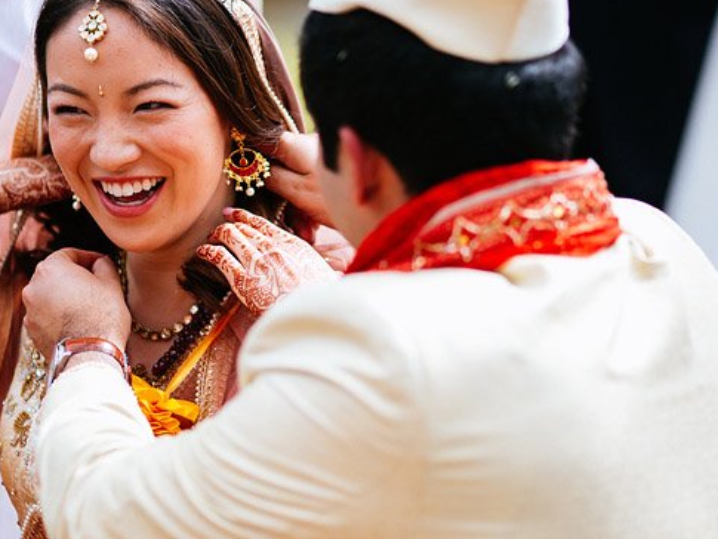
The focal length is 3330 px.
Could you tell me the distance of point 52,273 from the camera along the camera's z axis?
4440 millimetres

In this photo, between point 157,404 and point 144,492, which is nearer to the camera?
point 144,492

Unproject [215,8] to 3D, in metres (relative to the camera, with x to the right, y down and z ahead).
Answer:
(-0.20, -0.36, 4.54)

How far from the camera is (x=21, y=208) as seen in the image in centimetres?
484

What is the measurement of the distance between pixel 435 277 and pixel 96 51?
1.23 m

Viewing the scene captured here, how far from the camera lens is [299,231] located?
190 inches

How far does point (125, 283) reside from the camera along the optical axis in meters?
4.84

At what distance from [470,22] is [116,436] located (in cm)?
59

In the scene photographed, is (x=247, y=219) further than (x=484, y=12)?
Yes

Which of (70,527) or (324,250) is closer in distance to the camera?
(70,527)

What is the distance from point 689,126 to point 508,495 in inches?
236

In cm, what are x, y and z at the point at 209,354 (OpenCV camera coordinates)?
(-21, 12, 458)

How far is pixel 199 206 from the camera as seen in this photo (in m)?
4.58

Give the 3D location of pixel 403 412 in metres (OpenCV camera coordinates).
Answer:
(0.04, 0.13, 3.06)

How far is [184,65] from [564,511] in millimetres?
1414

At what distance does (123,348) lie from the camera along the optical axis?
13.3 ft

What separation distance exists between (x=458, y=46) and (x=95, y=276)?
4.41 ft

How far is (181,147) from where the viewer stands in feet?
14.6

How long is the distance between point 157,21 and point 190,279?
1.35ft

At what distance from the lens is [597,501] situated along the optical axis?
10.6 ft

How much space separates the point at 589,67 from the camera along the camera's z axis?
9153 mm
